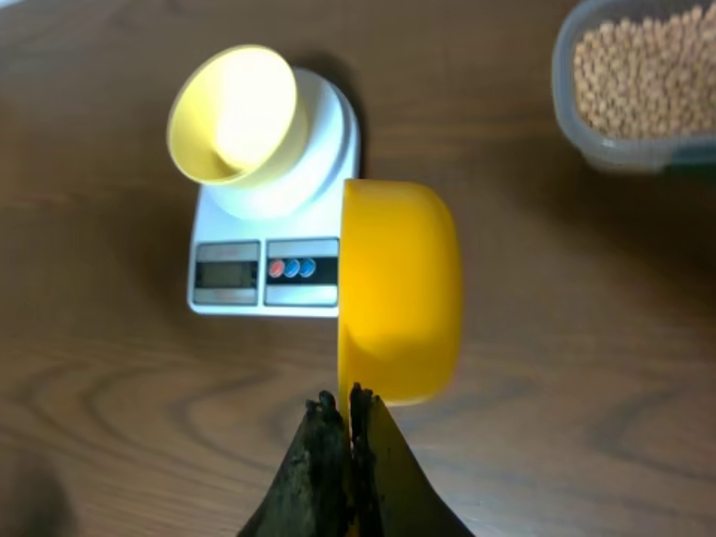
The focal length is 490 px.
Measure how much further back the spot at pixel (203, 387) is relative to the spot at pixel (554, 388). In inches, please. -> 3.5
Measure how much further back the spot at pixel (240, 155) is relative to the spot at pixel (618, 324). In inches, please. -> 3.7
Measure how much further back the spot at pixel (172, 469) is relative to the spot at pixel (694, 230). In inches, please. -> 3.3
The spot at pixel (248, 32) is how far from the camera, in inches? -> 20.1
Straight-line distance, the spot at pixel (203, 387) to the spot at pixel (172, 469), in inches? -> 2.9
